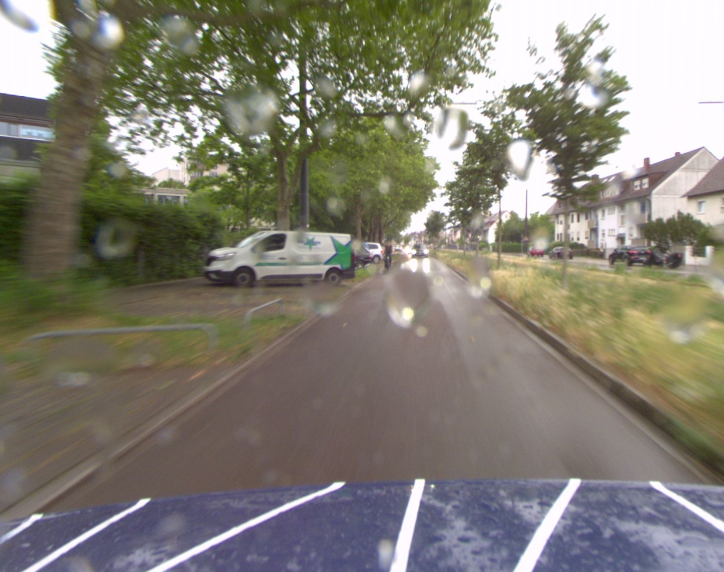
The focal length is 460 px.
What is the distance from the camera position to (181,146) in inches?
734

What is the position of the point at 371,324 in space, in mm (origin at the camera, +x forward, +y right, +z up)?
(9901, 284, -792)

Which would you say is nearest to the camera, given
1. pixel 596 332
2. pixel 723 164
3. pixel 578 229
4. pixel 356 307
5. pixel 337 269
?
pixel 596 332

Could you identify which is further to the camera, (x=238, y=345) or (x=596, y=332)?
(x=238, y=345)

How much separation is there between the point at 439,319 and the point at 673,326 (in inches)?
190

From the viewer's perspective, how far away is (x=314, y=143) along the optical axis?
1645 centimetres

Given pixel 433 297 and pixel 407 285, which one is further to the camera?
pixel 407 285

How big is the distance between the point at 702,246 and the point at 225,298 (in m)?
33.3

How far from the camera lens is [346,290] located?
54.4 feet

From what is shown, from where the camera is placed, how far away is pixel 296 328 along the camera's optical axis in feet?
30.8

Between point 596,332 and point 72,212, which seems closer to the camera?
point 596,332

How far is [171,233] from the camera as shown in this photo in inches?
679

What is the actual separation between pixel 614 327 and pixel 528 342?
1.47 meters

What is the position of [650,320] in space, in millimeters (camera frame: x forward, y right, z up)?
(6961, 4702, -573)

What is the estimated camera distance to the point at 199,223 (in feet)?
63.0

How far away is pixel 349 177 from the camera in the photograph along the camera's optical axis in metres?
39.7

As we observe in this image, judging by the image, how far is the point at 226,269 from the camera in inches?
591

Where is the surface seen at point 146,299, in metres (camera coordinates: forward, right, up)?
(12.73, -5.41, -0.31)

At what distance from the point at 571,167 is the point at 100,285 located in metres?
12.7

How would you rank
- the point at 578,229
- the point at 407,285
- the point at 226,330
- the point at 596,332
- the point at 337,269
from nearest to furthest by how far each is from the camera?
the point at 596,332
the point at 226,330
the point at 337,269
the point at 407,285
the point at 578,229

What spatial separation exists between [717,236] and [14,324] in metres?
36.5

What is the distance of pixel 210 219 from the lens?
796 inches

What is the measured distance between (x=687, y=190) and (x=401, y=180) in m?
30.5
